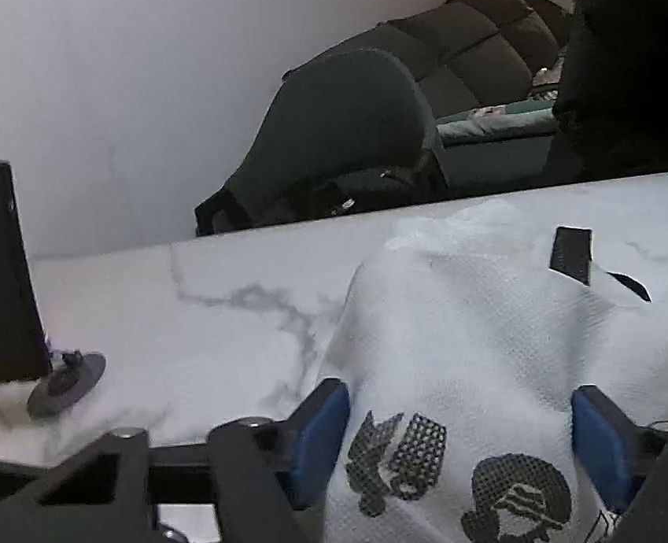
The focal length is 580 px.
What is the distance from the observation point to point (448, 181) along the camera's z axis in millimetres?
1151

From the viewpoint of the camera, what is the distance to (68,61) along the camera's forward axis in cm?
94.1

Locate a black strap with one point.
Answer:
(573, 256)

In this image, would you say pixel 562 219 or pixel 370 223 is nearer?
pixel 562 219

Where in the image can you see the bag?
(475, 366)

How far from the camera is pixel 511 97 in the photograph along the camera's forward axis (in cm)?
190.6

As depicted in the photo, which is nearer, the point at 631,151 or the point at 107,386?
the point at 107,386

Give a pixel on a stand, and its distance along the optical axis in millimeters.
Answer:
(68,385), 460 millimeters

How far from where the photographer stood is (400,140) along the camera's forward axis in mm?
1190

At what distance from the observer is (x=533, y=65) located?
2244mm

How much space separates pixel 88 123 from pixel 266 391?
82.4 cm

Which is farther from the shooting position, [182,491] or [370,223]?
[370,223]

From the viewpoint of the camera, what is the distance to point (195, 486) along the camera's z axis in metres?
0.089

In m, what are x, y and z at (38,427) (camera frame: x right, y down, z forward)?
(-0.247, 0.125, 0.424)

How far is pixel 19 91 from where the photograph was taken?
861mm

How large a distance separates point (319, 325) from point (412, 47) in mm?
1511

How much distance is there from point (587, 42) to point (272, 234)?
0.385m

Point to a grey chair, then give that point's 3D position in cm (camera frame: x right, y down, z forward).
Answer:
[341,130], at (1.2, -30.1, 123.3)

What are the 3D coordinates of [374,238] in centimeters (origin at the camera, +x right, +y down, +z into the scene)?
(3.5, -2.9, 50.8)

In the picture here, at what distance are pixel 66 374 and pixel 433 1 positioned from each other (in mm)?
2229

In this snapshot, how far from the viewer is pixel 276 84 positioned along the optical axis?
1439mm
